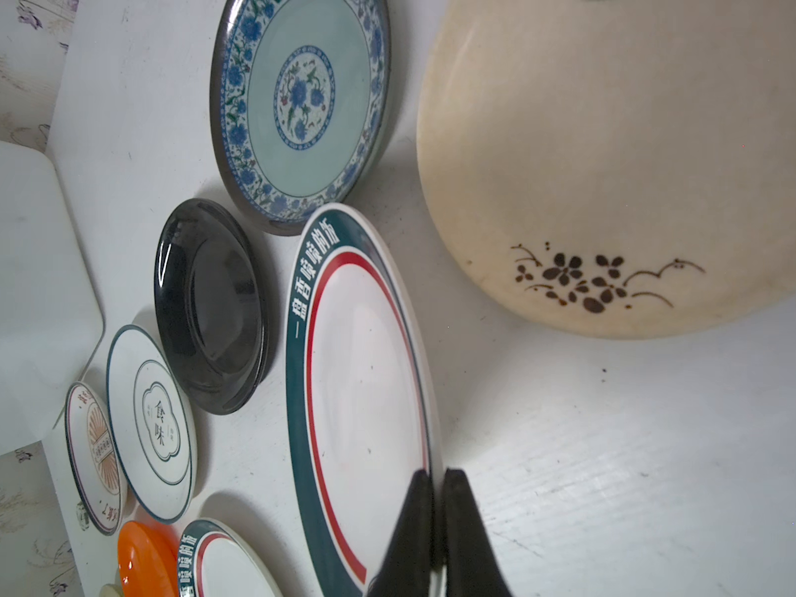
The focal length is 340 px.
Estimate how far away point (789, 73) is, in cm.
10.0
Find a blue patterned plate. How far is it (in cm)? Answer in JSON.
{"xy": [301, 54], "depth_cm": 19.8}
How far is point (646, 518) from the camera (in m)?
0.130
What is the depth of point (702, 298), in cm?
10.7
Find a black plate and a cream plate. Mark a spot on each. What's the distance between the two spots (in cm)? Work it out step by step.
Black plate: pixel (208, 284), depth ≈ 26.8 cm
Cream plate: pixel (151, 417), depth ≈ 34.1 cm
Gap across the image ≈ 16.4 cm
Depth gap = 34.1 - 26.8 = 7.3 cm
Total distance = sqrt(gap across the image^2 + depth gap^2) = sqrt(16.4^2 + 7.3^2) = 18.0 cm
